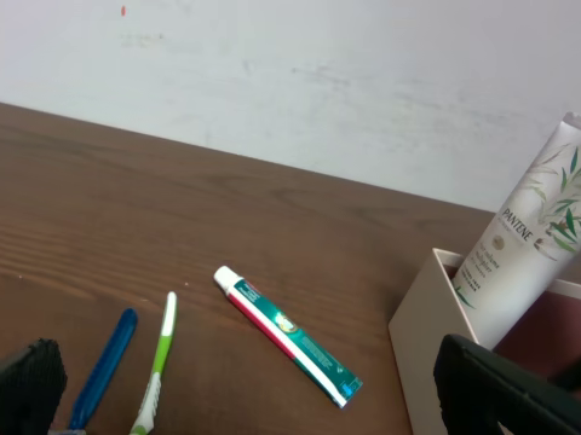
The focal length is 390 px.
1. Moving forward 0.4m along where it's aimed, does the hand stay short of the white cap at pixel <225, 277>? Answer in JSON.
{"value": false}
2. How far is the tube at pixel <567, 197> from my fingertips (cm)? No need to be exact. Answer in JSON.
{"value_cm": 24}
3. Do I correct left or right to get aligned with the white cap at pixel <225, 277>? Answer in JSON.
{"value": "left"}
